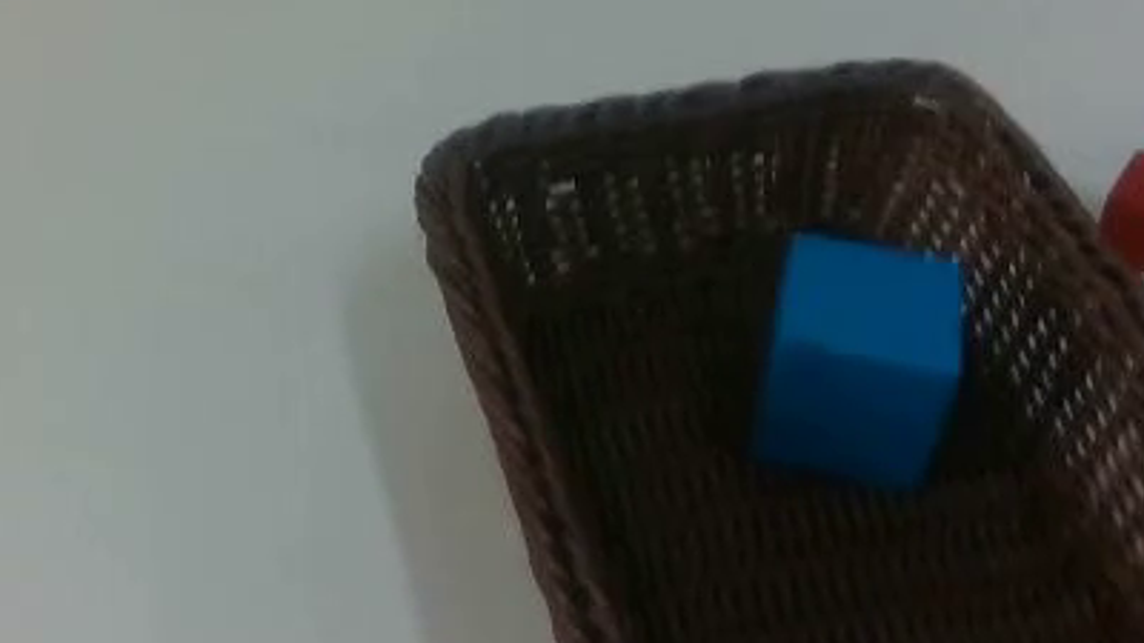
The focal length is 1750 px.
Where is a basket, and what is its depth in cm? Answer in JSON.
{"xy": [521, 441], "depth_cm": 46.2}
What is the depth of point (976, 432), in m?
0.54
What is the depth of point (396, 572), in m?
0.52
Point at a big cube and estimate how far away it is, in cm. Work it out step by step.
Location: (856, 361)
Opposite edges: (841, 479), (883, 246)
Size in pixels = sqrt((883 - 841)^2 + (479 - 246)^2) = 237 px
True size ≈ 7.0 cm
Distance from the camera = focal length * true size / size in pixels = 1750 * 7.0 / 237 = 51.7 cm
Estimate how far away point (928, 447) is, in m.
0.51
